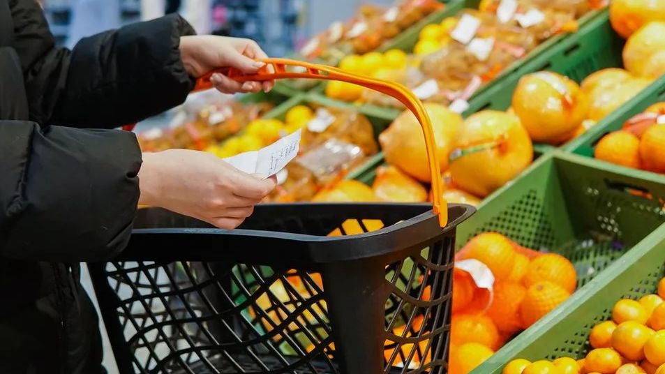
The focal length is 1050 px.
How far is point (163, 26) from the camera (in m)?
1.46
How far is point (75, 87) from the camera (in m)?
1.50
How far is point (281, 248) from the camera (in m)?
1.07
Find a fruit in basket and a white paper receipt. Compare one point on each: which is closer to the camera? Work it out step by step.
Fruit in basket: at (490, 152), depth ≈ 185.1 cm
White paper receipt: at (268, 156), depth ≈ 116.6 cm
Comparison: 116.6 < 185.1
Closer: white paper receipt
